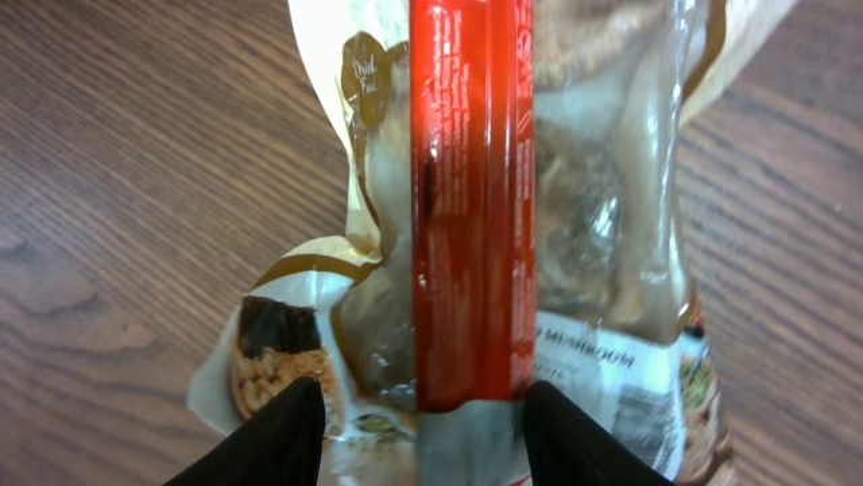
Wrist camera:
<question>Based on the hand-eye camera, up or down to aim at the packet at x=612, y=60?</question>
<answer>up</answer>
<question>How far in front of the tool tip does the glossy red wrapper strip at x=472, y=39 sit along the gripper's pointing direction, ignoring sideways offset?</question>
<answer>~2.2 centimetres</answer>
<question>Left or right: which way must the jaws travel to line up with the packet at x=612, y=60?</question>
<answer>right</answer>
<question>Before approaching the glossy red wrapper strip, how far must I move horizontally and vertically to be lined up?</question>
<answer>0.9 centimetres right, then 7.1 centimetres up</answer>
<question>What's the approach distance from the fingertips to the packet at x=612, y=60?</question>
<answer>~3.5 centimetres</answer>
